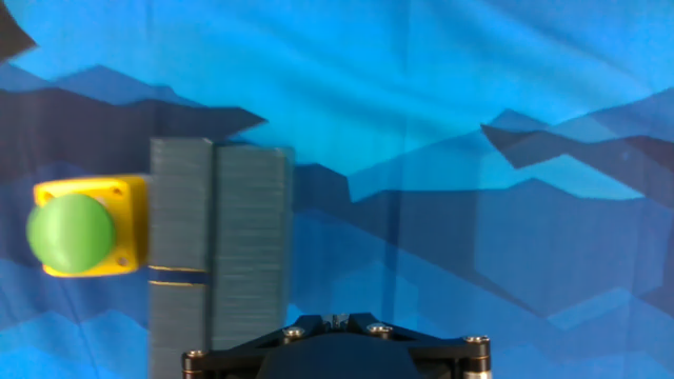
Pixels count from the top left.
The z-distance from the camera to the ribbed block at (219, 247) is 27.8 centimetres.
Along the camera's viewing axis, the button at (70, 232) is 33.4 centimetres out.
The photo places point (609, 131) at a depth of 40.9 centimetres.
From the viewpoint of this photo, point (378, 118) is 41.2 centimetres away.
